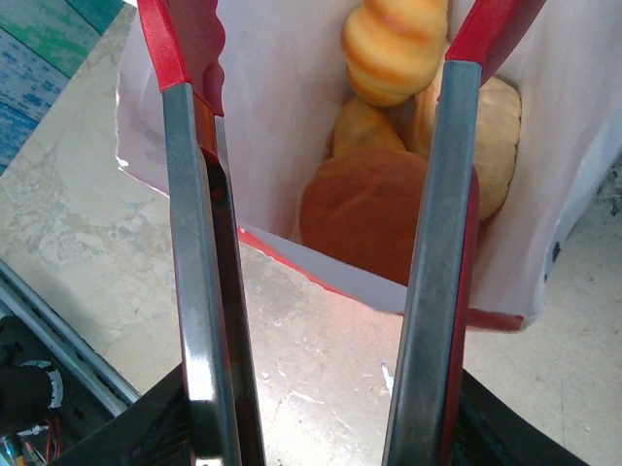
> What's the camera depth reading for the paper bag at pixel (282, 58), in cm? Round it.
It's roughly 22 cm from the lens.
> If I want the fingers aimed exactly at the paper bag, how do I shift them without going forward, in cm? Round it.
Needs 2 cm left and 6 cm up to point at the paper bag.
